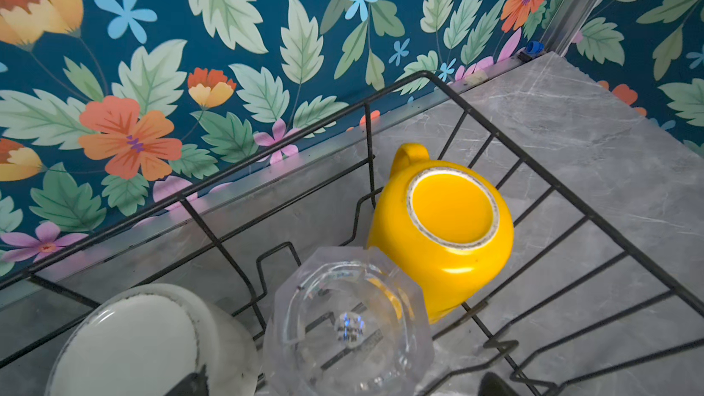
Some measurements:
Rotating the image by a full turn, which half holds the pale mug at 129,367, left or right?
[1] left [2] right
1
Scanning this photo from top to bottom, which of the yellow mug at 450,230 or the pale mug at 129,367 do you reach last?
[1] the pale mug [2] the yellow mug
1
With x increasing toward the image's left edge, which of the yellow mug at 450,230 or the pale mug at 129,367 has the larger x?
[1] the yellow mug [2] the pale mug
2
